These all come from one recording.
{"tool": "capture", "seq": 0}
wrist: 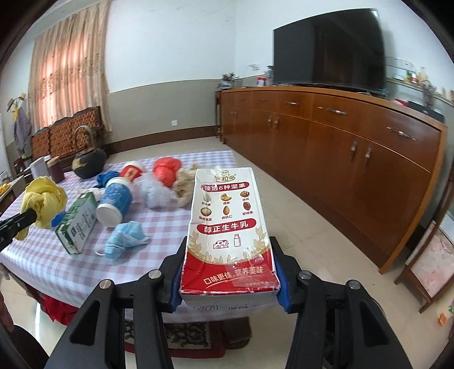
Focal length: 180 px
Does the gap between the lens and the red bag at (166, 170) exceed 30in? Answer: no
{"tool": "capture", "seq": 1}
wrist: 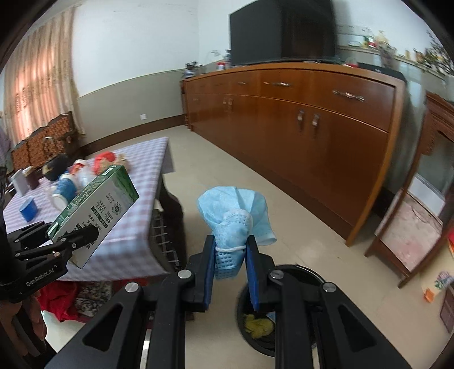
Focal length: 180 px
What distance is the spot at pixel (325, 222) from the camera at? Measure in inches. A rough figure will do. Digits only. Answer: 32
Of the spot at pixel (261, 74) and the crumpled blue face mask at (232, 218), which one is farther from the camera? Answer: spot at pixel (261, 74)
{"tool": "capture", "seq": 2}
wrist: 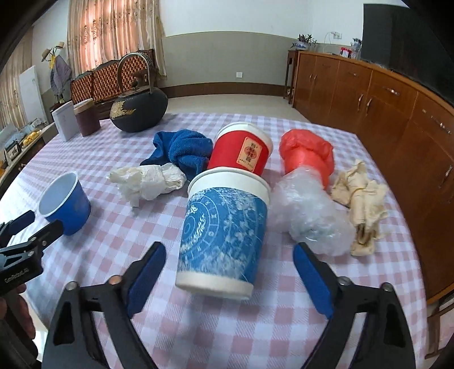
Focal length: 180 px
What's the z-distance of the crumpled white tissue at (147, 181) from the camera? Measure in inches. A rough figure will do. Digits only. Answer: 7
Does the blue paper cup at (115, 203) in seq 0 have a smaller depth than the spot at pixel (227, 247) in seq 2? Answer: no
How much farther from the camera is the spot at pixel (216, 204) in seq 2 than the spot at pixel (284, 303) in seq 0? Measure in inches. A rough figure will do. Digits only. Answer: 2
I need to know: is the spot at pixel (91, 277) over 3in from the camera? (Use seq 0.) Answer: yes
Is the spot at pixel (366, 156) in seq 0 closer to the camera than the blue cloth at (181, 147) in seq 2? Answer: no
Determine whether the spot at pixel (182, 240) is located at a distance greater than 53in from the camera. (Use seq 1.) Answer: no
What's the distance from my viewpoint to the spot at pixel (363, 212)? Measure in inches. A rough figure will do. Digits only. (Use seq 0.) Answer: 27
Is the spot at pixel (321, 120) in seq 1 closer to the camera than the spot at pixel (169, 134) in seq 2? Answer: no
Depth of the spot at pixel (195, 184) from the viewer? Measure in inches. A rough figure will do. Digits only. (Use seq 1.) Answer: 47
